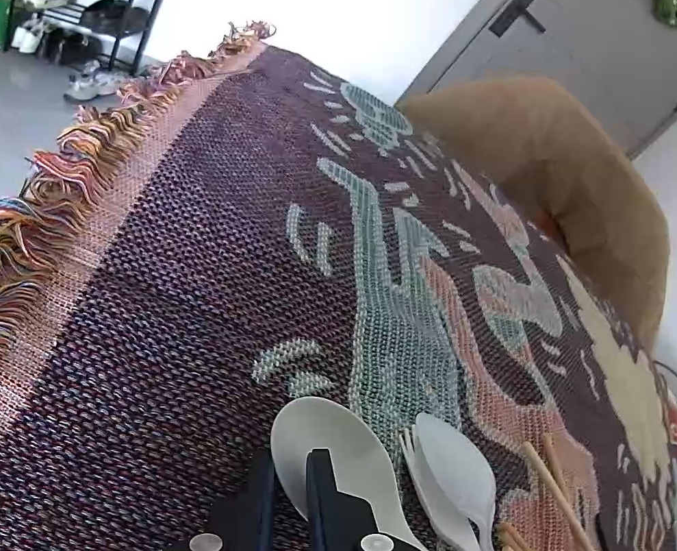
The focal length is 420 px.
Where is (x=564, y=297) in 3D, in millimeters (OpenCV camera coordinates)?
(209, 12, 350)

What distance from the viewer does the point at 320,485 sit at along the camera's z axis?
9.4 centimetres

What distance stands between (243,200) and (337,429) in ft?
0.34

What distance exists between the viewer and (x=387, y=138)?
1.046 ft

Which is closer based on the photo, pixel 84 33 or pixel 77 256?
pixel 77 256

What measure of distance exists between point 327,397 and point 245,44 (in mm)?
285

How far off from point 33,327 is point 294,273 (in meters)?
0.10

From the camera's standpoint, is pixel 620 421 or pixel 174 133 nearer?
pixel 174 133

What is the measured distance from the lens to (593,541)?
18.3 cm

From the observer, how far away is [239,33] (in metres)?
0.31

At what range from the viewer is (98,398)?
9.6cm

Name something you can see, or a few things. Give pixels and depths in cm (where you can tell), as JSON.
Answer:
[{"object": "spoon", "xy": [339, 460]}, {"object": "cloth", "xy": [148, 323], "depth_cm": 11.8}]

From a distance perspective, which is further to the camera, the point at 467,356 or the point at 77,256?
the point at 467,356

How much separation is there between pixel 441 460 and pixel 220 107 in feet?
0.66

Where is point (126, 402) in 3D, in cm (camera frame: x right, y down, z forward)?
(-5.7, 3.3, 10.0)

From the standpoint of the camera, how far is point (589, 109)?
131.3cm

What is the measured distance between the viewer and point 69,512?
7.4 centimetres

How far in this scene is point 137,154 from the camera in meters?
0.16
